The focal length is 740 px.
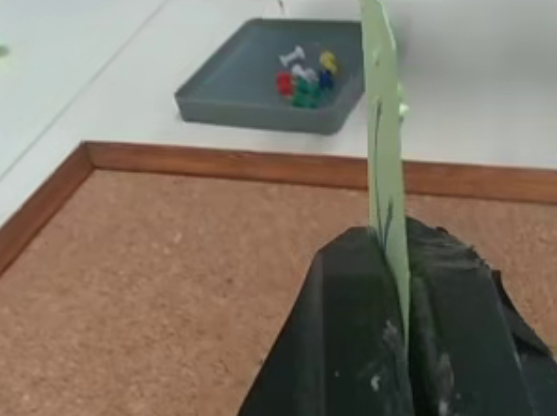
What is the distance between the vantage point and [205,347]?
0.24 meters

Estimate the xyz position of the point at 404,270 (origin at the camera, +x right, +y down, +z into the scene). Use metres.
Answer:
(0.013, 0.007, 0.077)

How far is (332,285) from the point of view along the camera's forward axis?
7.6cm

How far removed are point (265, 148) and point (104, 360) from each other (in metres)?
0.14

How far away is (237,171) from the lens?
307 millimetres

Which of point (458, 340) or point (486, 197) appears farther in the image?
point (486, 197)

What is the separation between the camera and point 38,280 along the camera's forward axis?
282 mm

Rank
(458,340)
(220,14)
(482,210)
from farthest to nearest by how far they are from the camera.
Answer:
(220,14) > (482,210) > (458,340)

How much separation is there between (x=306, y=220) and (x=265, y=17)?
0.625ft

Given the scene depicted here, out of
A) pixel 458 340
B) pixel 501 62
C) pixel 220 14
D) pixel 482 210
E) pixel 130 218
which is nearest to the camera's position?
pixel 458 340

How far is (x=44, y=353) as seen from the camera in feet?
0.82

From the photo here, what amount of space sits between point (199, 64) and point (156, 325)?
0.715 feet

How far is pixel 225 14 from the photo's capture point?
48.4 cm

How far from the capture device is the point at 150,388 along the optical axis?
0.751ft

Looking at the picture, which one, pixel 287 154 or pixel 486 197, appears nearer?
pixel 486 197

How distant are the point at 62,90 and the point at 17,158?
69mm

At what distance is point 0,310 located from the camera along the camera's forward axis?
0.27m

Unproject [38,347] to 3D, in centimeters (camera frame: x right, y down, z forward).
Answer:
(-8.0, 4.7, 25.4)

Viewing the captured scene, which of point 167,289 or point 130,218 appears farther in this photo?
point 130,218

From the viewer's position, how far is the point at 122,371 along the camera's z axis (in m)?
0.24

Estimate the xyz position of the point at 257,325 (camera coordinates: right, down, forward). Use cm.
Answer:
(-0.6, 3.8, 24.0)

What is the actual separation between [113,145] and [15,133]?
0.317 feet

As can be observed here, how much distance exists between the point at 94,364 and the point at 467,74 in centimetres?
22.0
